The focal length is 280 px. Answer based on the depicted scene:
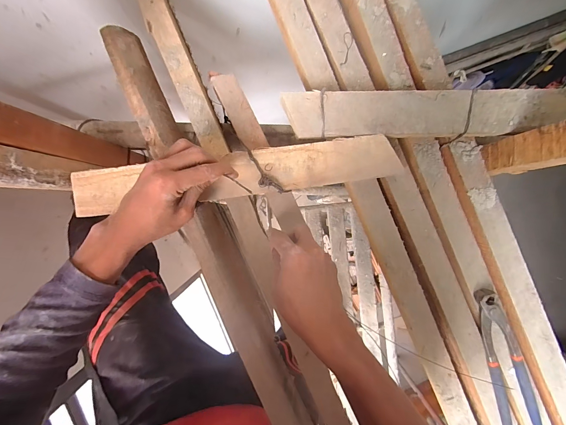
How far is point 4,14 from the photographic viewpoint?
1.367 feet

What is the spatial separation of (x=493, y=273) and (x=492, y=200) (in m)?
0.11

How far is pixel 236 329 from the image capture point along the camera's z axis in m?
0.40

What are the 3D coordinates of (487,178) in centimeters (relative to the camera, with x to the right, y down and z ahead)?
(29.8, -5.0, 39.4)

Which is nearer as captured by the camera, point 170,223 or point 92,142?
point 170,223

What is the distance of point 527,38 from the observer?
55.45 inches

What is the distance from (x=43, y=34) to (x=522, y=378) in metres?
0.91

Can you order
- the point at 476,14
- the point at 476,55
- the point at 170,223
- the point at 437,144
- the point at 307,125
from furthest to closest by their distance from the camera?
1. the point at 476,55
2. the point at 476,14
3. the point at 437,144
4. the point at 307,125
5. the point at 170,223

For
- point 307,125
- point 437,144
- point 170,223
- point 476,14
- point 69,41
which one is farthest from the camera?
point 476,14

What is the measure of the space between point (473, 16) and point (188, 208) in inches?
51.67

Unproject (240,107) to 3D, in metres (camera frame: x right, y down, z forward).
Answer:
(-0.058, -0.147, 0.394)

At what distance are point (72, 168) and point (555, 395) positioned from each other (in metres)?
0.74

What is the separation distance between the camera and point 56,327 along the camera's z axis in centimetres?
26.8

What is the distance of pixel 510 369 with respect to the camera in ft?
1.33

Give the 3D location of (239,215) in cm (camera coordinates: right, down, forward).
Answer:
(-5.9, 0.4, 39.2)

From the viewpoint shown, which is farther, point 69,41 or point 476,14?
point 476,14

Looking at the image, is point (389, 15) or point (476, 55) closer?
point (389, 15)

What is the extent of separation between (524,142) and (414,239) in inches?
7.07

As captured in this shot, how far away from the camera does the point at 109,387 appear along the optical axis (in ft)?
1.41

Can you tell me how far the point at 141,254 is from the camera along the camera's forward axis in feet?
2.11

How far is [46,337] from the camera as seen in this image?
0.872 feet

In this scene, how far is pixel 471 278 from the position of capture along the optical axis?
0.40 metres

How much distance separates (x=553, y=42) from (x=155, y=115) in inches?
89.44
